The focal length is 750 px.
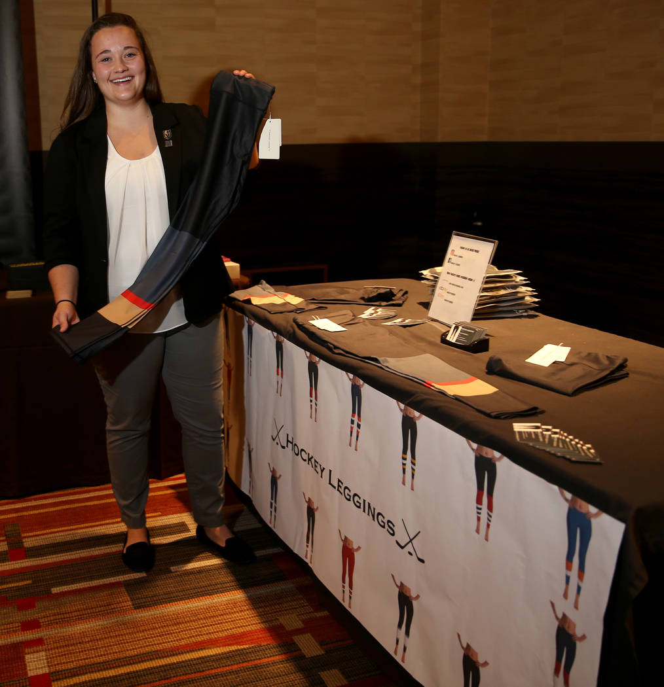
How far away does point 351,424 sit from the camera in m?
1.93

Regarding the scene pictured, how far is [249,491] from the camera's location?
273cm

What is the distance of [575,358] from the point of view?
5.81ft

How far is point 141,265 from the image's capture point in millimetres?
2174

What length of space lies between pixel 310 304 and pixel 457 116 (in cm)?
257

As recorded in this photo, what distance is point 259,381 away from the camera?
8.29 feet

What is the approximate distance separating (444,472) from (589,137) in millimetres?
2735

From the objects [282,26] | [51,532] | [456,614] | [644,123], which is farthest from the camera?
[282,26]

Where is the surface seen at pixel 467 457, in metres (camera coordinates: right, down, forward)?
(0.27, 0.22, 1.48)

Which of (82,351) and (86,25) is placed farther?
(86,25)

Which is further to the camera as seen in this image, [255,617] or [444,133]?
[444,133]

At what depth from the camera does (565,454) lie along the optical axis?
4.19 ft

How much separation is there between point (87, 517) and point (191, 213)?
1.33m

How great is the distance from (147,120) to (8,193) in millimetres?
1612

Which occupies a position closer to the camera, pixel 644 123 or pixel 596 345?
pixel 596 345

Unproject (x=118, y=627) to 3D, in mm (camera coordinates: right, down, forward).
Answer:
(-607, 809, 2148)

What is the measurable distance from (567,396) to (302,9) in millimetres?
3515

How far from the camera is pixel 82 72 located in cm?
215

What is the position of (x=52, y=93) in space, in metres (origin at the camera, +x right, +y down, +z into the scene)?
(-1.43, -1.28, 3.87)

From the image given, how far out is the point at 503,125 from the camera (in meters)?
4.42

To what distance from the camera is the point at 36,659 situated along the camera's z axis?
201 centimetres

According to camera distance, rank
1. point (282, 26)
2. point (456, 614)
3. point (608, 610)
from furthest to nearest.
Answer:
point (282, 26) > point (456, 614) > point (608, 610)

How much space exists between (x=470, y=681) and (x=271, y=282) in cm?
338
